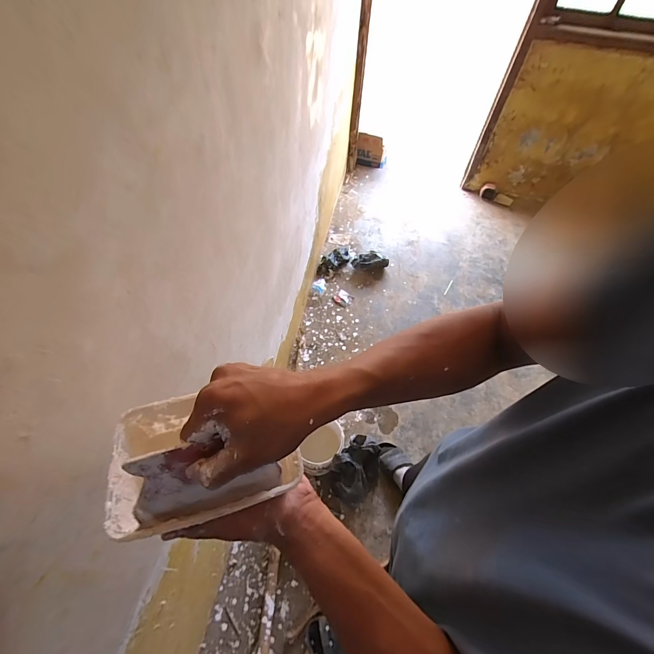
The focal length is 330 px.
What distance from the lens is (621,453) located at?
20.1 centimetres

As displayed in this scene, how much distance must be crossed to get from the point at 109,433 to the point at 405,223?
1950 millimetres

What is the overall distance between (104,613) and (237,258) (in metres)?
0.590

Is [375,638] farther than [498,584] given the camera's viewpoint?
Yes

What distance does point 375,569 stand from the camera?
0.320 m

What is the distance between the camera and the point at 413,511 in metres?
0.447

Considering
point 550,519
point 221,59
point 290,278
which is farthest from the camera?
point 290,278

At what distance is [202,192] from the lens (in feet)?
1.624

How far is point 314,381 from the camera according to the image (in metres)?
0.275

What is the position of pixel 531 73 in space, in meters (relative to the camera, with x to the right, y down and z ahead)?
(1.020, -1.264, 1.618)

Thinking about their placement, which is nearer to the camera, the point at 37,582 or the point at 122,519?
the point at 122,519

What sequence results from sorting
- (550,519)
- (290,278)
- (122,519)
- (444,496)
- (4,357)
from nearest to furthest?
(550,519)
(4,357)
(122,519)
(444,496)
(290,278)

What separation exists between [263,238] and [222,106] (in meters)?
0.316

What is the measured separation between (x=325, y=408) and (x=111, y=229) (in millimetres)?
276

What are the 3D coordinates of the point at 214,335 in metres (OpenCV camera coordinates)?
(-0.219, 0.016, 0.653)

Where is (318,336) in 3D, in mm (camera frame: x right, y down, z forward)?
(-41, 41, 1578)

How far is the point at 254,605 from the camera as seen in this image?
1053 millimetres

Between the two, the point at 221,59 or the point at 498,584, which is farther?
the point at 221,59

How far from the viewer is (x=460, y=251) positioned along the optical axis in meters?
1.915

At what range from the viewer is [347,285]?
1735mm

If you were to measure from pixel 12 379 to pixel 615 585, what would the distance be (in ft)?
1.381

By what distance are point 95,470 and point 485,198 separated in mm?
2443

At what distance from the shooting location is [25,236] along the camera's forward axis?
0.254 m
